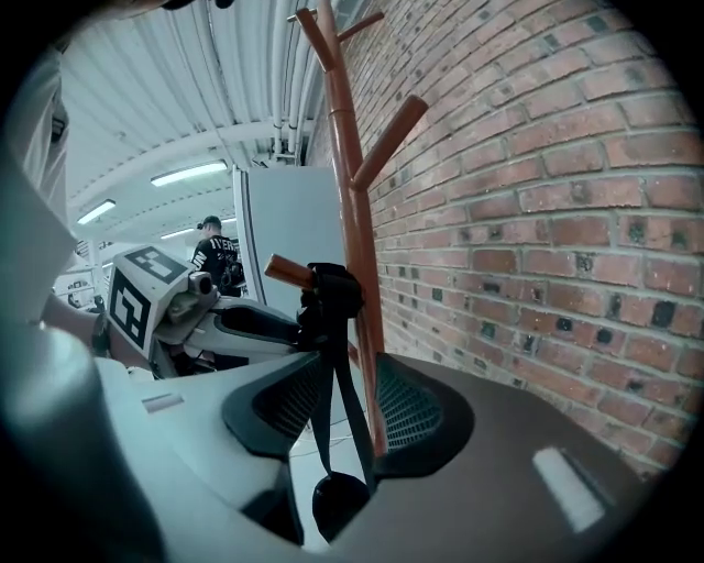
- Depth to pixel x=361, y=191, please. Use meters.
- around 0.147 m
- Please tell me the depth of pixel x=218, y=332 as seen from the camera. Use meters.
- around 0.118 m
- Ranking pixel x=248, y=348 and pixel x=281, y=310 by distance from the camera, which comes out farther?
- pixel x=281, y=310
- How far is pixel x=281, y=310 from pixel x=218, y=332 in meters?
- around 0.611 m
